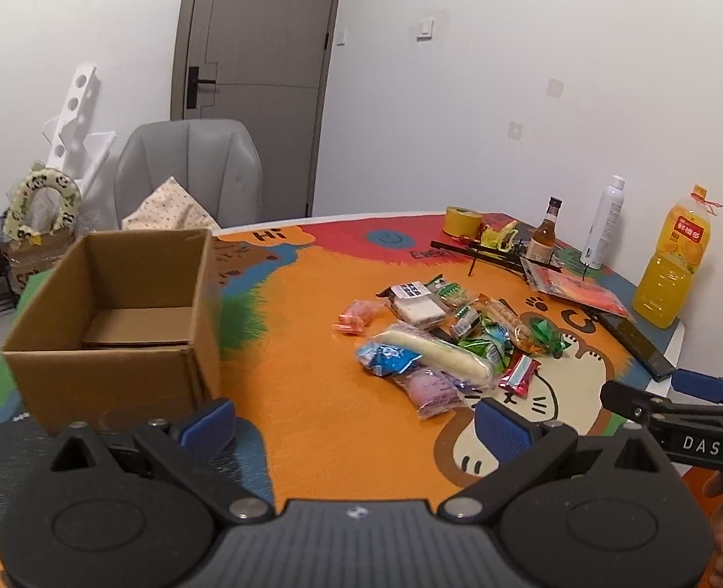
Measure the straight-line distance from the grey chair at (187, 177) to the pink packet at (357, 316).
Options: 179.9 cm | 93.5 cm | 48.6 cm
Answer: 93.5 cm
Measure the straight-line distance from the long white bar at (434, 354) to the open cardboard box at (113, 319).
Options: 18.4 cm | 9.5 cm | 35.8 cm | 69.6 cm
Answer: 35.8 cm
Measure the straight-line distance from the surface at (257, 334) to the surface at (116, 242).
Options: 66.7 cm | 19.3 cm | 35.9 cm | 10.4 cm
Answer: 19.3 cm
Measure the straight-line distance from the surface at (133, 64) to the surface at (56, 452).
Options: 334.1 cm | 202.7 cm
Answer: 202.7 cm
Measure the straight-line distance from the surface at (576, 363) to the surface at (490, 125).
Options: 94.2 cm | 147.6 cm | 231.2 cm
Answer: 94.2 cm
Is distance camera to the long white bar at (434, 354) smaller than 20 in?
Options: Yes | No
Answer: Yes
